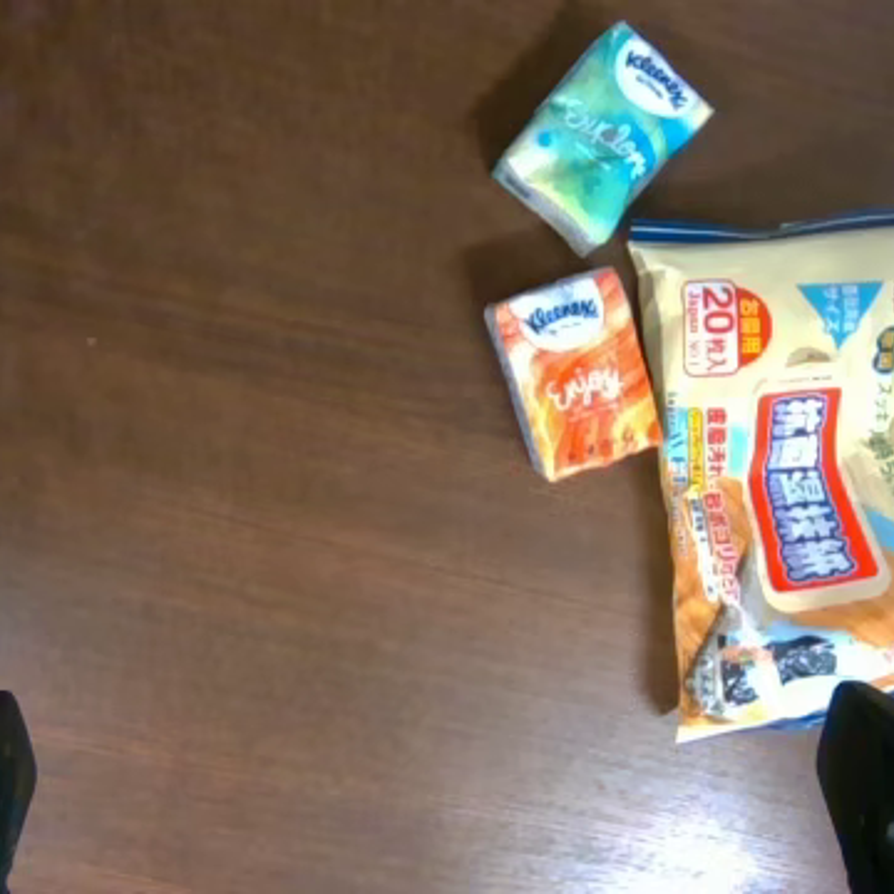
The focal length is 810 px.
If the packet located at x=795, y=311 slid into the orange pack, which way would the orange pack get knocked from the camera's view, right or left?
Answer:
Left
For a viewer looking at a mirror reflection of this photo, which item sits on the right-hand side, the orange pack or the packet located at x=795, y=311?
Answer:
The orange pack
